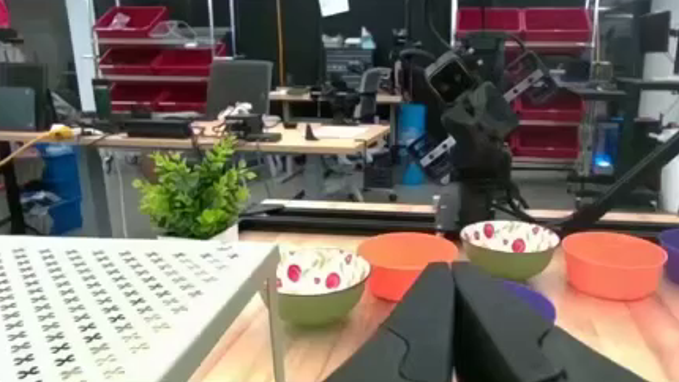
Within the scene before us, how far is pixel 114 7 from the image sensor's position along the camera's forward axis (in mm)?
5676

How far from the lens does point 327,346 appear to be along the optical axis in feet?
1.595

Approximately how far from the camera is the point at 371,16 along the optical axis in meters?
5.011

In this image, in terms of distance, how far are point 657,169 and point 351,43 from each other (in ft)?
14.947

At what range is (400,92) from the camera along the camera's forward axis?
503.6cm

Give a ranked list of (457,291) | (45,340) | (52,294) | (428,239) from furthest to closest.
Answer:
(428,239) → (52,294) → (45,340) → (457,291)

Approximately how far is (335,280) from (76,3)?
5.930 m

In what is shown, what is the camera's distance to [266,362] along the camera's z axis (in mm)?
466

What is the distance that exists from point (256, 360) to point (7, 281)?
0.238 meters

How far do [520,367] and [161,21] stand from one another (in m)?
6.092

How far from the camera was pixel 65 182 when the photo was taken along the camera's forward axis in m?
3.422

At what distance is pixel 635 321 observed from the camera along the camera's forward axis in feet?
1.624

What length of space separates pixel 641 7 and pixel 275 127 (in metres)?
3.810

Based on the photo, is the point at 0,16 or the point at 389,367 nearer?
the point at 389,367

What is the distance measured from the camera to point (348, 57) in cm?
503.5

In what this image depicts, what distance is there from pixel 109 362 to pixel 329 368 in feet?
0.919

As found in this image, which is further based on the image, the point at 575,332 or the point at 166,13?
the point at 166,13

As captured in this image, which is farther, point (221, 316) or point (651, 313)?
point (651, 313)

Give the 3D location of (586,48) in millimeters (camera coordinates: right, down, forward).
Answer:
(2161, -1254, 4233)

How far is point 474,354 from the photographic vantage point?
7.7 centimetres

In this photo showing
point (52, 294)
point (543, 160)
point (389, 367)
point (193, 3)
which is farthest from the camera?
point (193, 3)

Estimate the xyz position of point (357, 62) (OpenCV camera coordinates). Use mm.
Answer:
(195, -1251, 5016)

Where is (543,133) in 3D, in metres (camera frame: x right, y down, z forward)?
(2.061, -0.583, 4.929)
